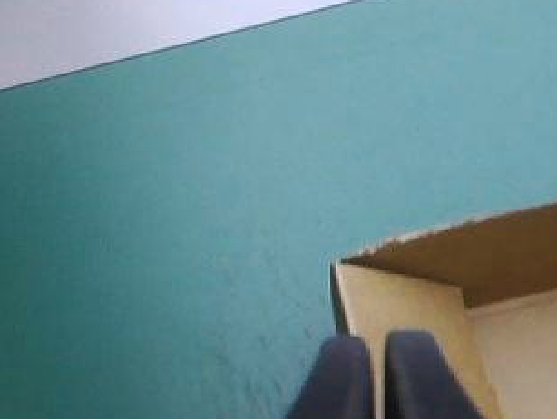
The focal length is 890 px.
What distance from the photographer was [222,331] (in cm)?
47.4

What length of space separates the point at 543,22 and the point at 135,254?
28.2 centimetres

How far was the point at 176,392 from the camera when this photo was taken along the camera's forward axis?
0.462m

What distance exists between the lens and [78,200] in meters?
0.522

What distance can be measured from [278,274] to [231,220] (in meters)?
0.043

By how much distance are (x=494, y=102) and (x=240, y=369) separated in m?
0.211

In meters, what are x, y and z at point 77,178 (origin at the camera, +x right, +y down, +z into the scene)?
(-0.114, -0.018, 0.529)

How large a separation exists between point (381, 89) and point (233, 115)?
0.295ft

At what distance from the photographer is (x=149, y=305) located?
0.487 metres

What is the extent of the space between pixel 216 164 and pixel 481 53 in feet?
0.570

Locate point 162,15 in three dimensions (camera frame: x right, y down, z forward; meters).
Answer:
(-0.145, -0.246, 1.142)

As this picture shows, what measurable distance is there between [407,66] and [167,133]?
149mm

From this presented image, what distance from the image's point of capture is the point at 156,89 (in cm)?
55.2

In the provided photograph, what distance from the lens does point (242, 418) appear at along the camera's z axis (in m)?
0.450

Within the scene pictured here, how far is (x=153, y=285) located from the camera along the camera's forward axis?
19.38 inches

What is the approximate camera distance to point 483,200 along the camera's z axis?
19.15 inches

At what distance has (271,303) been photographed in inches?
18.78

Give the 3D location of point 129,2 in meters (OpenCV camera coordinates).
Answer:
(-0.188, -0.265, 1.160)
